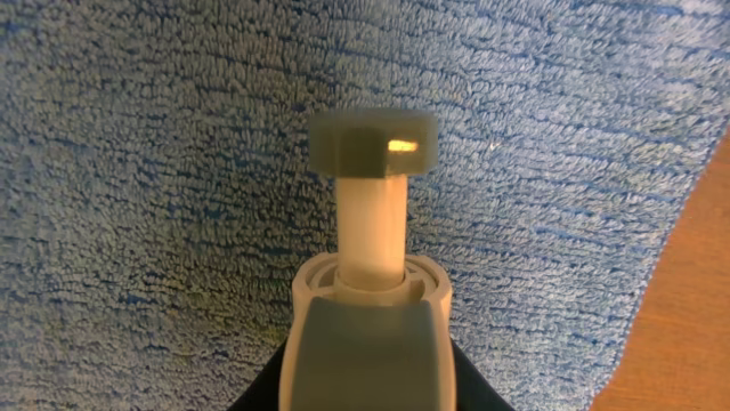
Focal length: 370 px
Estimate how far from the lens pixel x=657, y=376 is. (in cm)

12.4 centimetres

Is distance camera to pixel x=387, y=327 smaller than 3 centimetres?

no

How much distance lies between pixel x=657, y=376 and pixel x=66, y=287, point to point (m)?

0.184 metres

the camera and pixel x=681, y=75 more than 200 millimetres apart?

no

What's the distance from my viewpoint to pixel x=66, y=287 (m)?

0.097 metres

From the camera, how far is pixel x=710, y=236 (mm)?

112 millimetres

